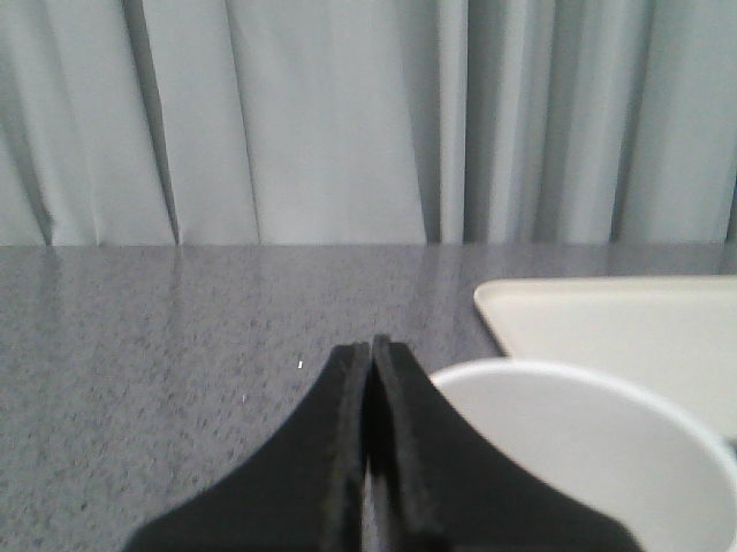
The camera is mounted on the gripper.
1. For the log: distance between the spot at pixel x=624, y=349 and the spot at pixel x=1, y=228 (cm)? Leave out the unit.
62.1
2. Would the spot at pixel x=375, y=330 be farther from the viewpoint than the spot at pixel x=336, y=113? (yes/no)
no
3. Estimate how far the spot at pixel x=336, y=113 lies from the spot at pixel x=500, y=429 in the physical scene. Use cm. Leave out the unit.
45.2
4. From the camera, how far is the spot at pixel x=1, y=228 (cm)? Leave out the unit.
61.4
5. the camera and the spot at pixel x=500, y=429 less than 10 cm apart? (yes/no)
no
